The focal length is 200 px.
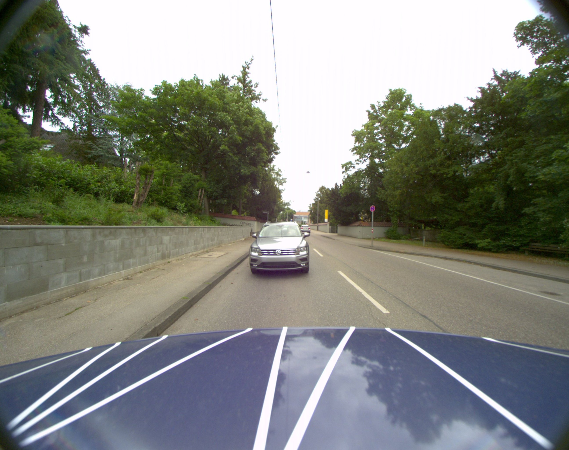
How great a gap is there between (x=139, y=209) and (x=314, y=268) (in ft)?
26.8

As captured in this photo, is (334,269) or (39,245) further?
(334,269)

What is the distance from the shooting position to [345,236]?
88.8ft

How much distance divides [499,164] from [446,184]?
8.20ft

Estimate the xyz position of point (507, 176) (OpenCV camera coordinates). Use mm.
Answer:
(10918, -2490, 9823)

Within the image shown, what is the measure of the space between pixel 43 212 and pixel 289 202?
35.3 metres

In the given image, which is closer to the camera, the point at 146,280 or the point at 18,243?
the point at 18,243

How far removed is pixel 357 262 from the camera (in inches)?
333

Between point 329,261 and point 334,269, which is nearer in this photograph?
point 334,269

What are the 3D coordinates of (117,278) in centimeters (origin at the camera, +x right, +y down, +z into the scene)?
(-391, 118, 463)

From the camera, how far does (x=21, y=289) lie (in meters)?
2.95

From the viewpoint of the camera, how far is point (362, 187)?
23.7 metres

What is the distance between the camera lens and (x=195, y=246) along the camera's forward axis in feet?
28.3

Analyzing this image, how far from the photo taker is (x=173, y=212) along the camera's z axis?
12.7 meters

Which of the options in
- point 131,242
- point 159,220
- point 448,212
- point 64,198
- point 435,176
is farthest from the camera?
point 435,176

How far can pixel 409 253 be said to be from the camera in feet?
39.7

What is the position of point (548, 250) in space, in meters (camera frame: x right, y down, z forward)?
(13.13, 1.17, 9.99)

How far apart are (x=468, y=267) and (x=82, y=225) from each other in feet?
44.1

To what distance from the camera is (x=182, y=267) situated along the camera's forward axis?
670cm

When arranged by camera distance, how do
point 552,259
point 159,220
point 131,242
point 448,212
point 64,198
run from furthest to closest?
point 448,212
point 552,259
point 159,220
point 64,198
point 131,242

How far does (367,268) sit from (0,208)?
1009 cm

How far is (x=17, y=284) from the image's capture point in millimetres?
2904

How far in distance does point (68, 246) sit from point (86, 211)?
251 cm
